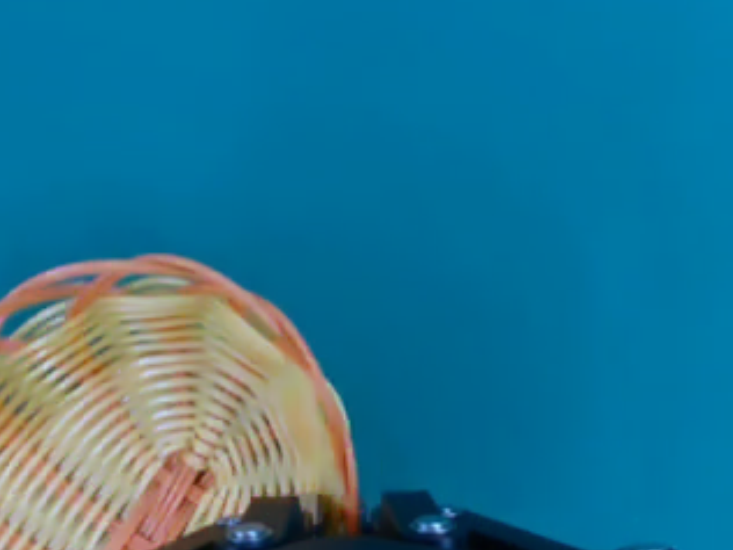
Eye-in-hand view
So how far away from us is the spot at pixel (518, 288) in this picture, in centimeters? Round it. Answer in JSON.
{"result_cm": 34}
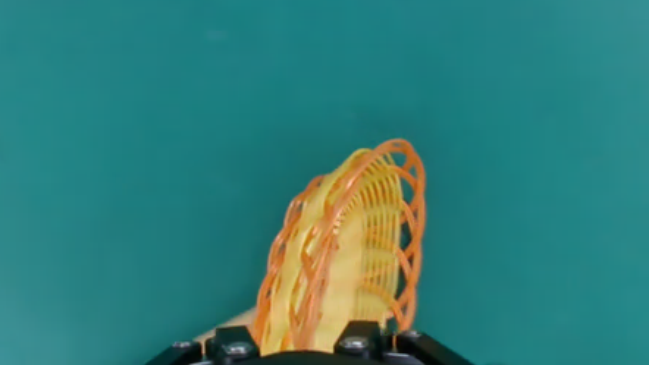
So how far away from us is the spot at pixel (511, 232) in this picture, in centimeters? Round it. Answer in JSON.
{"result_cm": 44}
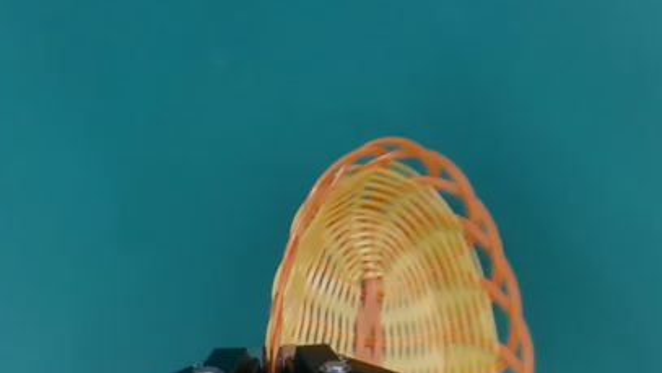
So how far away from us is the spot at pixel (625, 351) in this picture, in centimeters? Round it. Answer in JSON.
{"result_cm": 41}
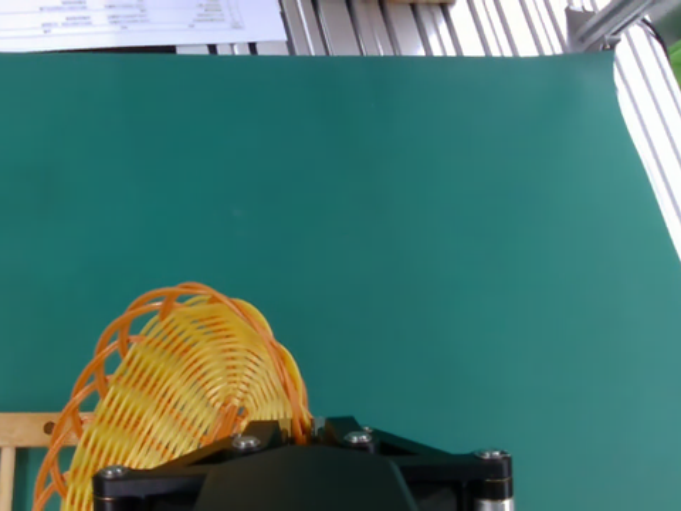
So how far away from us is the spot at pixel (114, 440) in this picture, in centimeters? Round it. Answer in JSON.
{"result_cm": 24}
